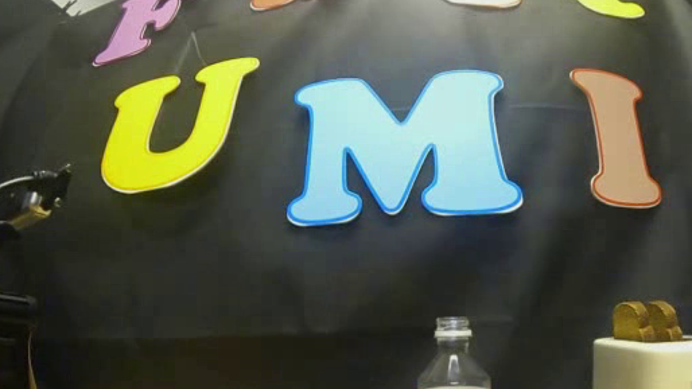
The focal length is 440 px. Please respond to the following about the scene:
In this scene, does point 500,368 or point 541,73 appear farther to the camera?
point 541,73

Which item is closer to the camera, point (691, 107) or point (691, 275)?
point (691, 275)

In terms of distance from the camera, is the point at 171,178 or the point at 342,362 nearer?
the point at 342,362

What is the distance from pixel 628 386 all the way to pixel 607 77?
67.1 centimetres

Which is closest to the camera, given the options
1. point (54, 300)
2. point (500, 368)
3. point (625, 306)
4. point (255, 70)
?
point (625, 306)

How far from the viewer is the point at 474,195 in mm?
629

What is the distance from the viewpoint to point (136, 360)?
0.612m

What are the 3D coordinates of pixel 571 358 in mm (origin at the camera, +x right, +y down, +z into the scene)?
(330, 258, 515)

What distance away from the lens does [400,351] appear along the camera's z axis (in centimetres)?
55.2

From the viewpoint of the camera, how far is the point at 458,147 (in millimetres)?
667

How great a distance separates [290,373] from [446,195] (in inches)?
14.91

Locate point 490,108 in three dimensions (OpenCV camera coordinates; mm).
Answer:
(235, -179, 695)

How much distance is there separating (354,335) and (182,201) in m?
0.384

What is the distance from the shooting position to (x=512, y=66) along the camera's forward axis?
734 millimetres

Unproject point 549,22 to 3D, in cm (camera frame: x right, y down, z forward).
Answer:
(39.9, -46.1, 78.6)

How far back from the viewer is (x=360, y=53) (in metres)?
0.781

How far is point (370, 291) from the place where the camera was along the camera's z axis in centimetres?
59.0

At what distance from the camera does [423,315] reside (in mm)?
567

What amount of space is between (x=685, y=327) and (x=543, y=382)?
11.38 inches

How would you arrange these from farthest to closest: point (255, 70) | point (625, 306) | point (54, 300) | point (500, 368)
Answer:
point (255, 70) > point (54, 300) > point (500, 368) > point (625, 306)

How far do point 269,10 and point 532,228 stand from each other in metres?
0.764

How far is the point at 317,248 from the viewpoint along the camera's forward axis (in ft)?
2.047

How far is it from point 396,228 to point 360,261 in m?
0.077
